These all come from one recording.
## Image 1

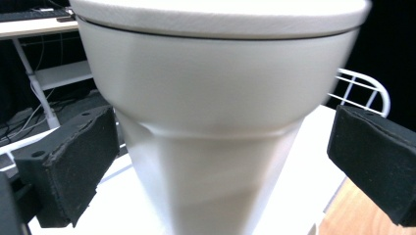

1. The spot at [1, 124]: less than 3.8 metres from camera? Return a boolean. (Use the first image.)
true
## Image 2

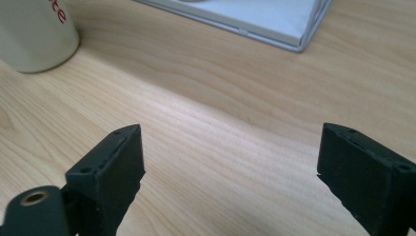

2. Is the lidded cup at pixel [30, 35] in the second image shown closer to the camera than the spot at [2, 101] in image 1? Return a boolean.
true
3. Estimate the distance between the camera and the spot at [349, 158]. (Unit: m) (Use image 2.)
0.08 metres
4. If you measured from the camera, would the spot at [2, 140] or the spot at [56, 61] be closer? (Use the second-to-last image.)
the spot at [2, 140]
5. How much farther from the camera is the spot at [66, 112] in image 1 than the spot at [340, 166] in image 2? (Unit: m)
1.69 metres
